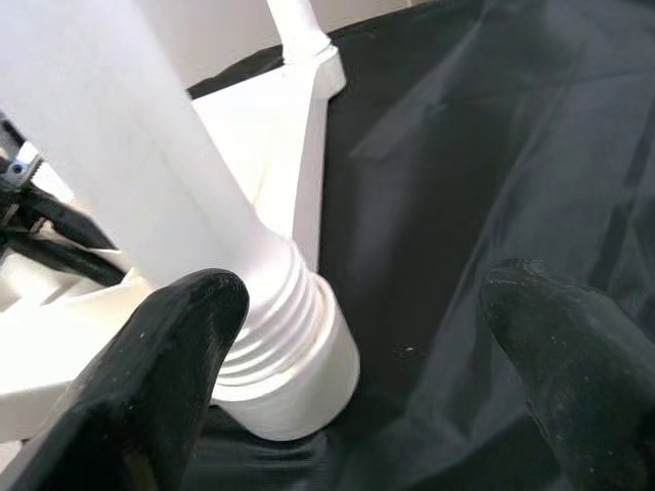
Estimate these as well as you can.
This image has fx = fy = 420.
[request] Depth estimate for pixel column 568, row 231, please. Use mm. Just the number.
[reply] 196
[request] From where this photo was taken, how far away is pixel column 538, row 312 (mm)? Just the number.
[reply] 78
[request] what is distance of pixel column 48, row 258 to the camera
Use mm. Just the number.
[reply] 249
